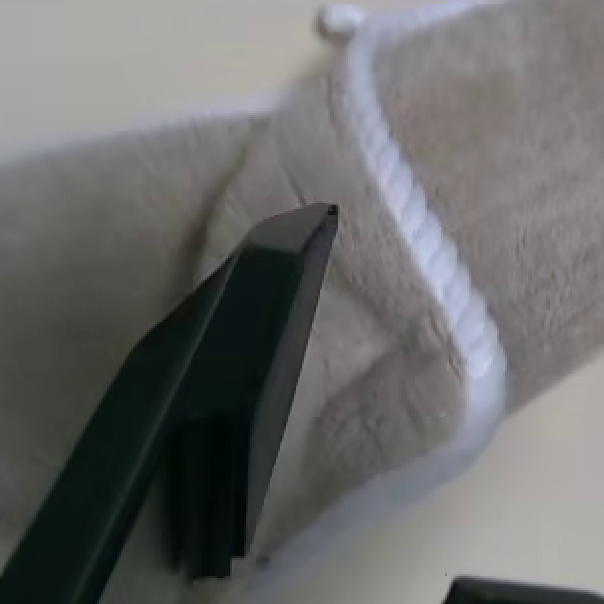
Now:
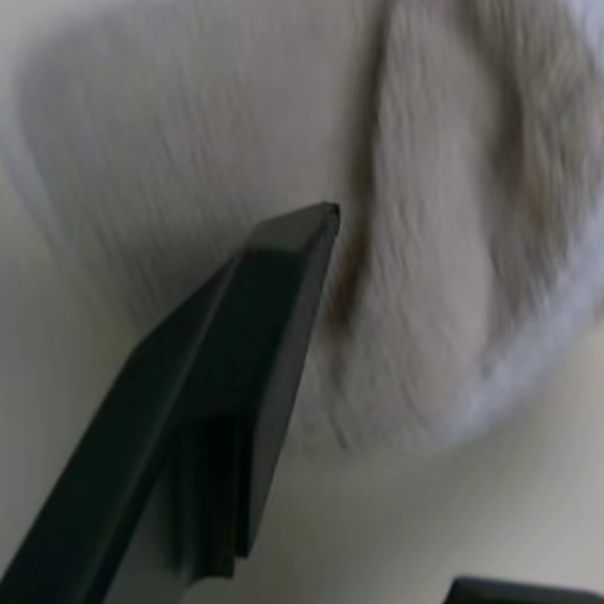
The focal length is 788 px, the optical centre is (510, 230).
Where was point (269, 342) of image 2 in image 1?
on the gripper
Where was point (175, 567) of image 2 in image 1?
on the gripper
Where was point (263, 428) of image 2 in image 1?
on the gripper
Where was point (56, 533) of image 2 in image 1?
on the gripper
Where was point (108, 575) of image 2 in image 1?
on the gripper
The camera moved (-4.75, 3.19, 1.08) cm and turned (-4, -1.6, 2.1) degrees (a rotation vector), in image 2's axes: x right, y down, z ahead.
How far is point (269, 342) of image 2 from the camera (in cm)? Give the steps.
Same point in image 1: it moves with the camera, so can't triangulate
Depth: about 8.6 cm
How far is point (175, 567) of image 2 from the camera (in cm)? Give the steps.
Same point in image 1: it moves with the camera, so can't triangulate
Depth: about 7.9 cm
